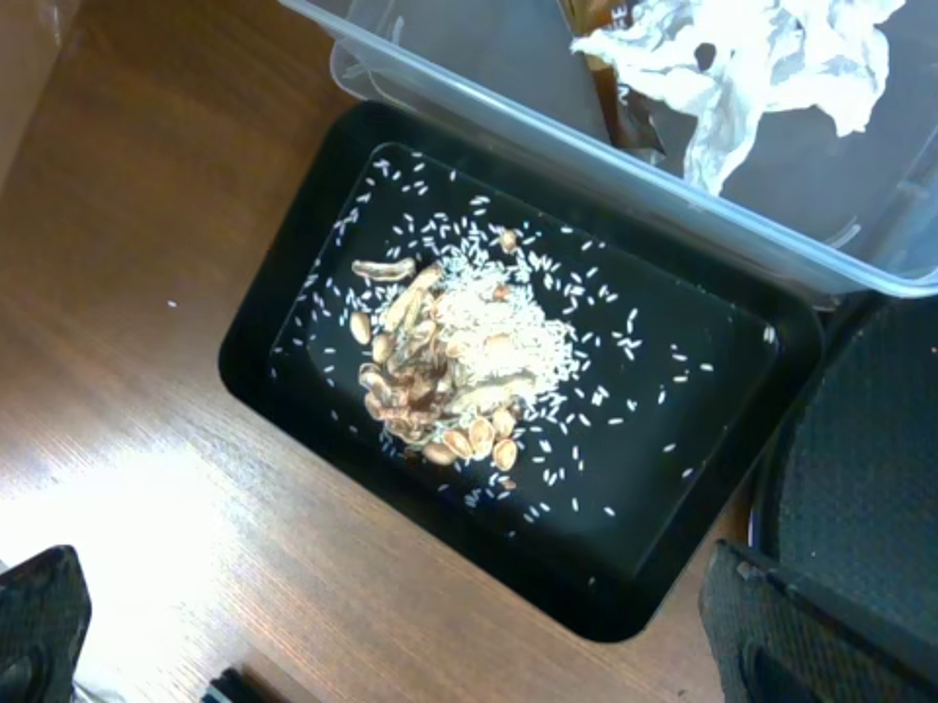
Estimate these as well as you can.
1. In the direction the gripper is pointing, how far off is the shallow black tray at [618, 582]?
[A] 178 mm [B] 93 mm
[A] 178 mm
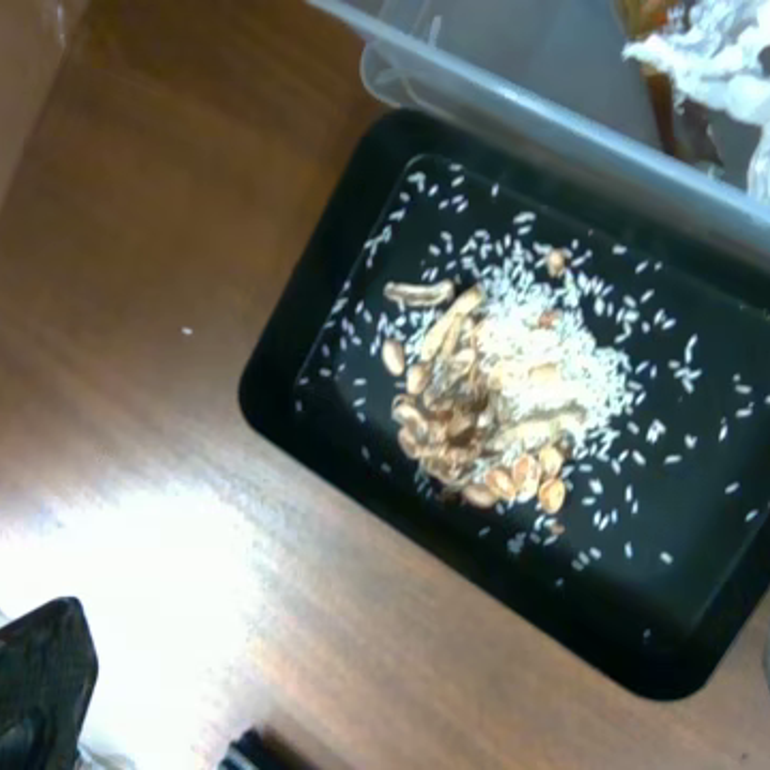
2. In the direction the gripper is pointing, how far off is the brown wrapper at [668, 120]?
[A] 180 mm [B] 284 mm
[B] 284 mm
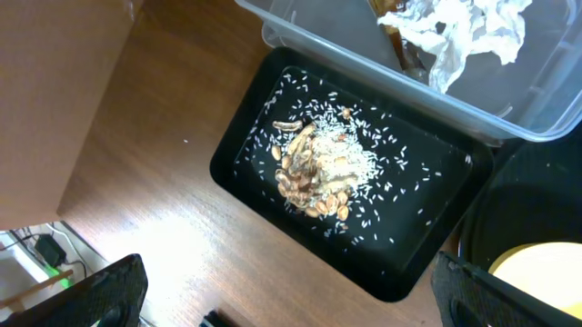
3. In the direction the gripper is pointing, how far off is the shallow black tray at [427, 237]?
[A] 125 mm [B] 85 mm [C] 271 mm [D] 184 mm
[D] 184 mm
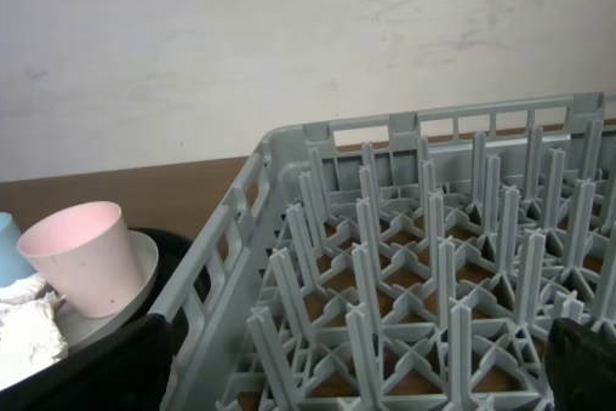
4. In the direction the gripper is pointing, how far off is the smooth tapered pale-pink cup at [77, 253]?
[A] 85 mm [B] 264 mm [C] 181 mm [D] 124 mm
[C] 181 mm
